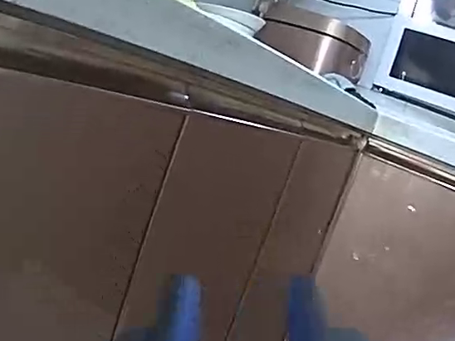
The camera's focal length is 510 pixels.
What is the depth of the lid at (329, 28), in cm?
142.6
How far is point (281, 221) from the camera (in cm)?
76.3
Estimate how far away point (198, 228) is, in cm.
55.0
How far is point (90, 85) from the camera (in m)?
0.342
